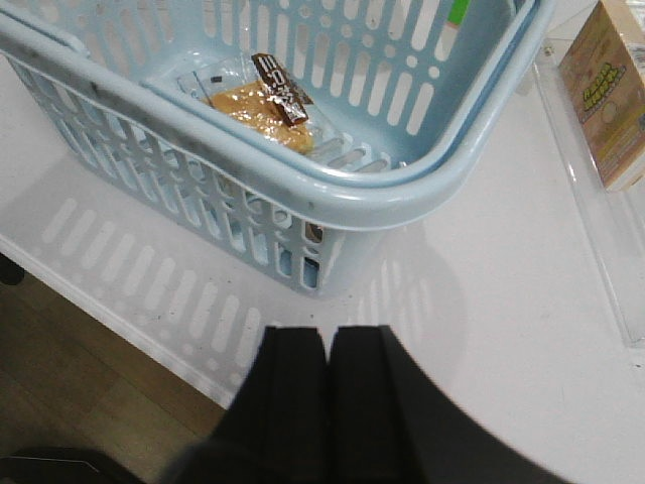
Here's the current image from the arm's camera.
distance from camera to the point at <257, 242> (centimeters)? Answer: approximately 35.4 cm
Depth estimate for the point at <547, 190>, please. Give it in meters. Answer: approximately 0.447 m
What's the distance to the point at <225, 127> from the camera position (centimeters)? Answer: approximately 20.3 cm
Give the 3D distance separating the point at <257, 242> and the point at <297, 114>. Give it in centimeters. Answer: approximately 11.1 cm
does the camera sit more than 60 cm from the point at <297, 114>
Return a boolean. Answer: false
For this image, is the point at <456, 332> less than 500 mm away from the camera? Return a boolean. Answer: true
